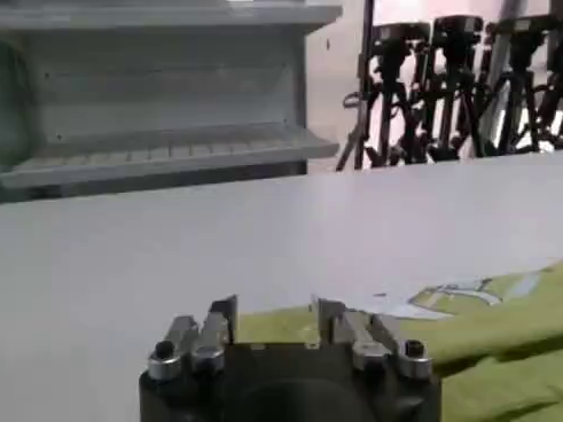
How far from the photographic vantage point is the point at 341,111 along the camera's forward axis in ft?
4.94

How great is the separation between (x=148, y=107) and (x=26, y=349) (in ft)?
3.75

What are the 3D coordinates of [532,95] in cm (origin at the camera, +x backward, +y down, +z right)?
(-145.7, -42.4, 92.1)

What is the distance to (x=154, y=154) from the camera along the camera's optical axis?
3.471ft

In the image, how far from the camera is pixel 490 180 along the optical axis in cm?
60.6

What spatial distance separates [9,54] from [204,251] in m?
1.10

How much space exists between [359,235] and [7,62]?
1.18 m

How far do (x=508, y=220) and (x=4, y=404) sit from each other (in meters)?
0.52

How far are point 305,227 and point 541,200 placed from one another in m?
0.33

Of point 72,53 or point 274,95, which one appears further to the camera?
point 274,95

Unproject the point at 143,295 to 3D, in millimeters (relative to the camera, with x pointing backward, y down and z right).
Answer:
(-321, 73, -120)

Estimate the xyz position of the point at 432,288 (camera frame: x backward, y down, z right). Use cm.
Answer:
(-33.2, 6.6, 12.9)

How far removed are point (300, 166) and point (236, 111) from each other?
0.32 meters

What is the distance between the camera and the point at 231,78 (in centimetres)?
132.0

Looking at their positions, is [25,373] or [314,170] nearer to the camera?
[25,373]

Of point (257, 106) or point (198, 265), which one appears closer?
point (198, 265)

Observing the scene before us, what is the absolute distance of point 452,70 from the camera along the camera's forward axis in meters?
1.36

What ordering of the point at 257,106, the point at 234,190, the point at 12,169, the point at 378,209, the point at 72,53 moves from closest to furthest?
the point at 378,209 < the point at 234,190 < the point at 12,169 < the point at 72,53 < the point at 257,106

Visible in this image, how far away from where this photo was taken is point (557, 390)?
224 mm

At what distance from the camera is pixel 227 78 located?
51.80 inches

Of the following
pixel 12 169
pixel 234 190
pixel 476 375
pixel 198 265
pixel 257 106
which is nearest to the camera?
pixel 476 375

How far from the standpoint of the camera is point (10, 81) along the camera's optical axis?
3.471 ft

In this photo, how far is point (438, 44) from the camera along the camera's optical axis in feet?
4.16
